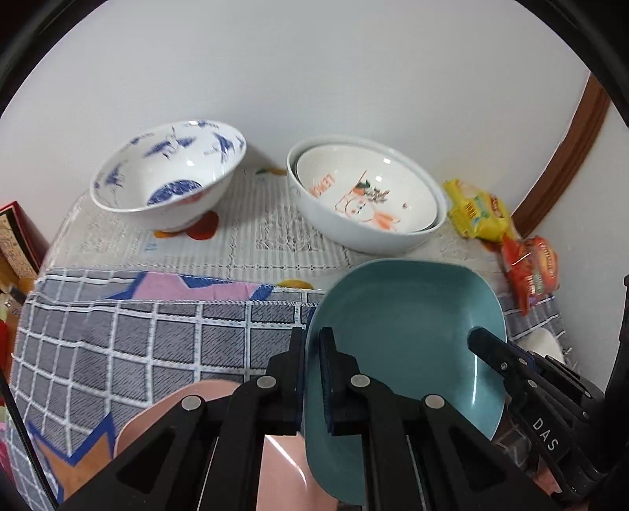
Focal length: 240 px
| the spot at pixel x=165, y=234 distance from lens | 24.4 centimeters |
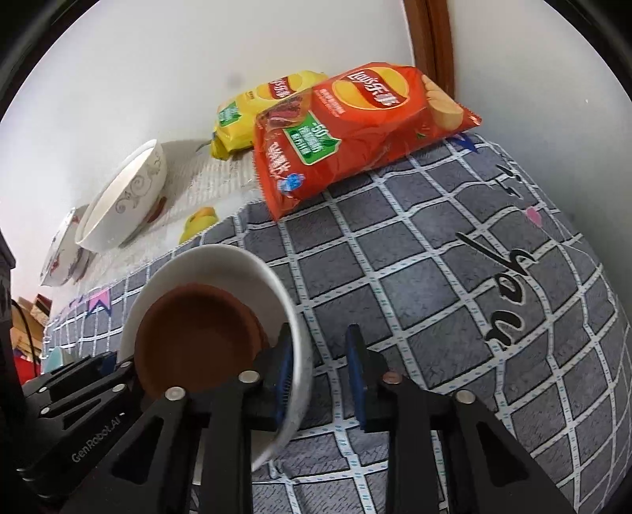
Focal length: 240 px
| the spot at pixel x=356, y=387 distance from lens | 7.7 centimeters |
